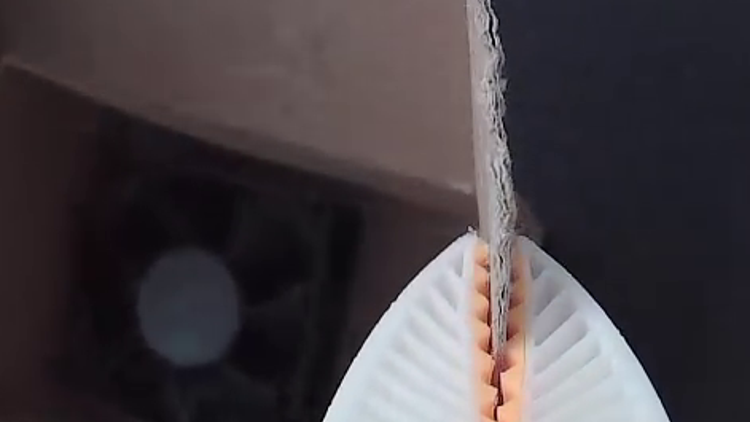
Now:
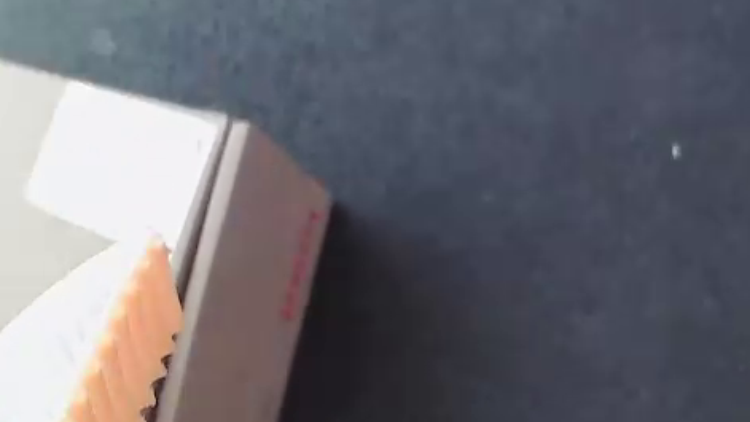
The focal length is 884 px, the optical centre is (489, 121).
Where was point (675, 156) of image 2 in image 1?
out of view
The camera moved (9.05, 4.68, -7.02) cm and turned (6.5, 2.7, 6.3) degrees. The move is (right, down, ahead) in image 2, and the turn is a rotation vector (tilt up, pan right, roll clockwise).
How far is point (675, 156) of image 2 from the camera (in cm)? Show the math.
Match in image 1: out of view, so can't triangulate
Estimated depth ~ 33.7 cm
